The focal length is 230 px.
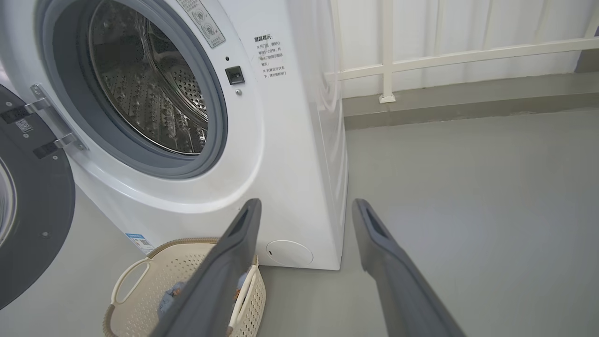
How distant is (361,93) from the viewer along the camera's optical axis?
109.8 cm

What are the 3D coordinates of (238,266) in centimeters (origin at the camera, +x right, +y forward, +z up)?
(-2.0, 7.6, -3.2)

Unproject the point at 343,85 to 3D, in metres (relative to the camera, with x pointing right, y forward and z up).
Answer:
(0.211, 1.096, 0.391)

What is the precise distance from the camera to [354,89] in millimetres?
1094

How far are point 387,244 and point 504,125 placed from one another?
3.541 feet

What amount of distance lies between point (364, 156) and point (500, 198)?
1.377 ft

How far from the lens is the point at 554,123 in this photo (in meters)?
0.790

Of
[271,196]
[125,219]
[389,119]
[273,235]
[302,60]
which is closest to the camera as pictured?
[302,60]

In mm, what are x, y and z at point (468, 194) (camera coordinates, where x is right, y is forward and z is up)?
(463, 627, -70)

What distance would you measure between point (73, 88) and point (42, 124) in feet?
0.290

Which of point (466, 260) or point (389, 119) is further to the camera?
point (389, 119)

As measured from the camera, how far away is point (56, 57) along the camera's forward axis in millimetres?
350

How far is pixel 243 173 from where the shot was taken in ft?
1.350

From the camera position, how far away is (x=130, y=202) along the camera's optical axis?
1.681 ft

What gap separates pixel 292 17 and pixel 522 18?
41.63 inches

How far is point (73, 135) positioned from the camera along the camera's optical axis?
0.435 metres

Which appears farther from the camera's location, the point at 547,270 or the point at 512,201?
the point at 512,201

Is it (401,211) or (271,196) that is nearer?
(271,196)

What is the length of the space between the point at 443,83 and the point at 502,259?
0.856 meters

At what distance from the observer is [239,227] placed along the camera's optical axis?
0.283ft

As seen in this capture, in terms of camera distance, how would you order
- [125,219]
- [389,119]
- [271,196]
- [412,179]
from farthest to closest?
1. [389,119]
2. [412,179]
3. [125,219]
4. [271,196]

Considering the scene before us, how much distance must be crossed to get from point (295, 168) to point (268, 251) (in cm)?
25.0

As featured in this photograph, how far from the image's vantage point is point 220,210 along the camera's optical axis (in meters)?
0.465
